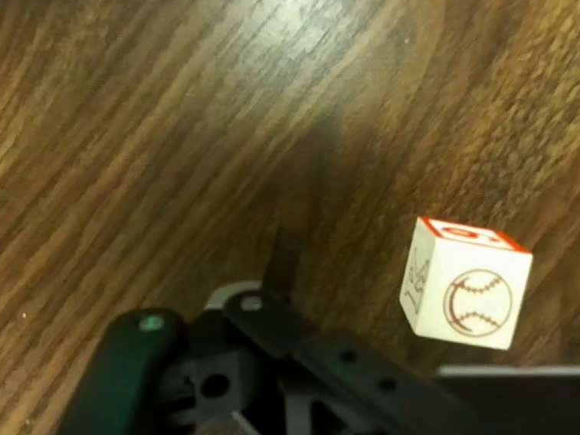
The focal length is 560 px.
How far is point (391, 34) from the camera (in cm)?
18.2
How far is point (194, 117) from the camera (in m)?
0.180
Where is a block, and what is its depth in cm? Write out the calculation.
Location: (466, 272)
Edges: (451, 340), (477, 228)
Size in the image = sqrt((477 - 451)^2 + (340 - 228)^2) = 115 px
True size: about 3.7 cm
Distance from the camera = focal length * true size / size in the image = 560 * 3.7 / 115 = 18.0 cm
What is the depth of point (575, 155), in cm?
19.4
